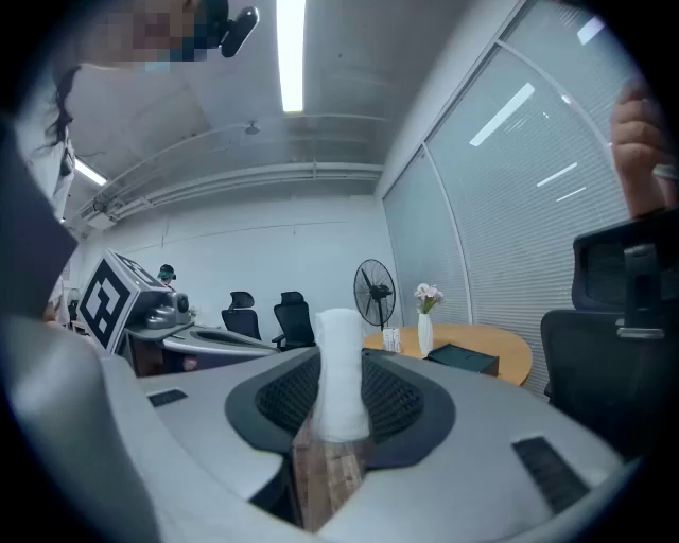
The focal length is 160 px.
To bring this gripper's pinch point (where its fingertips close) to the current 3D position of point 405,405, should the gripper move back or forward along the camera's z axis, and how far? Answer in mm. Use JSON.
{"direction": "back", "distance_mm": 46}

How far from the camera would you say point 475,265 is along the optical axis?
0.966 meters

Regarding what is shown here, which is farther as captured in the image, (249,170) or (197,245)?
(197,245)

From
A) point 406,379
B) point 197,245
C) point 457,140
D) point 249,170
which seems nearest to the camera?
point 406,379

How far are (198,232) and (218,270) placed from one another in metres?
0.883

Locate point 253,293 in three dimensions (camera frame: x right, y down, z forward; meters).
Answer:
(-1.314, 0.358, 2.261)

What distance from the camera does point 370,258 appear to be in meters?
2.463

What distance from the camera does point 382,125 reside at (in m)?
1.874

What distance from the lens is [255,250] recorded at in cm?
236.1

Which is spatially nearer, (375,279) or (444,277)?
(444,277)

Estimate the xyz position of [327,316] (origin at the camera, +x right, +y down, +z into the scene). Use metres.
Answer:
(-0.008, 0.034, 0.112)

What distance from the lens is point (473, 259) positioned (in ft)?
3.215

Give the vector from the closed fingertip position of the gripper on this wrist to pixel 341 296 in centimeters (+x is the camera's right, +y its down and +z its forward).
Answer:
(3.8, 34.2, 224.0)

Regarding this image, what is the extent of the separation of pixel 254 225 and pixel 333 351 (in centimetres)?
282.3

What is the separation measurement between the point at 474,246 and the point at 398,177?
1346 millimetres

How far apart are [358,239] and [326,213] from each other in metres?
0.675

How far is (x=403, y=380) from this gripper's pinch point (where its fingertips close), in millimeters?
56

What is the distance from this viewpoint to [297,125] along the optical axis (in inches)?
77.06

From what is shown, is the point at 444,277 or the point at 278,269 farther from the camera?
the point at 278,269

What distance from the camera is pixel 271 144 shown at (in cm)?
206.9

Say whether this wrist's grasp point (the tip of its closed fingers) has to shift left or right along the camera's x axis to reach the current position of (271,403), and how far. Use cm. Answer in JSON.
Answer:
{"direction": "left", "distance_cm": 2.4}

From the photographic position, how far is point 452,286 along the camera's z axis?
1.211m

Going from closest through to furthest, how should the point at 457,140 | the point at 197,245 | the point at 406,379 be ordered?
the point at 406,379 < the point at 457,140 < the point at 197,245

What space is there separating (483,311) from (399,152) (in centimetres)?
195.2

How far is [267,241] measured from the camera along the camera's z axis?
240.0 cm

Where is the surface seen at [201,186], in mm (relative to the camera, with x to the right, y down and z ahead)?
(-2117, -1288, 1831)

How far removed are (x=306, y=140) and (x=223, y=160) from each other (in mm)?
1446
